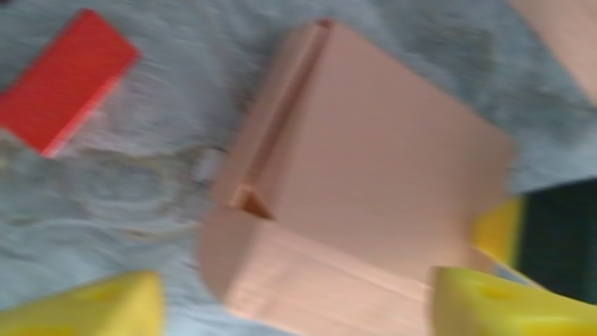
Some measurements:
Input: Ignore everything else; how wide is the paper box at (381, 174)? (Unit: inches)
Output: 6.0 in
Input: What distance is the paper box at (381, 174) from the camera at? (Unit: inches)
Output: 9.3 in
